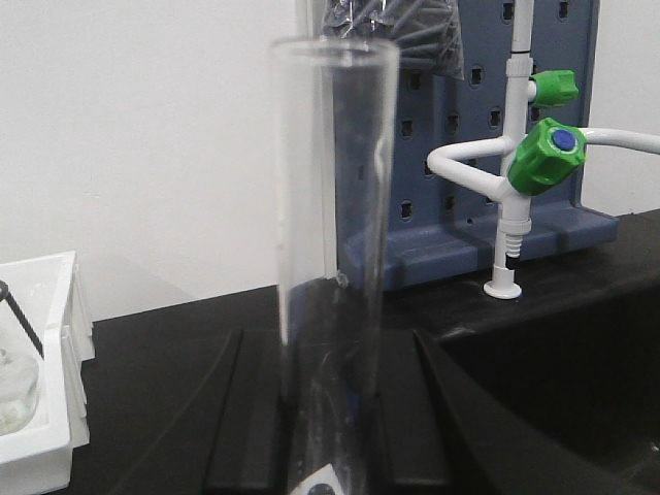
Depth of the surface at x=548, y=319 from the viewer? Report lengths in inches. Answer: Roughly 23.7in.
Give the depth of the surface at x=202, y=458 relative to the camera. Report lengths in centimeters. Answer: 7.3cm or so.
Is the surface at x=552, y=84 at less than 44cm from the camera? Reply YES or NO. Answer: NO
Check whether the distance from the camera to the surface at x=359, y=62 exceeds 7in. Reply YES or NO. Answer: NO
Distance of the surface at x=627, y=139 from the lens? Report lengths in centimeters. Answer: It's roughly 56.4cm from the lens.
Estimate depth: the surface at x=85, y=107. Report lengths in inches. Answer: It's 21.9in away.
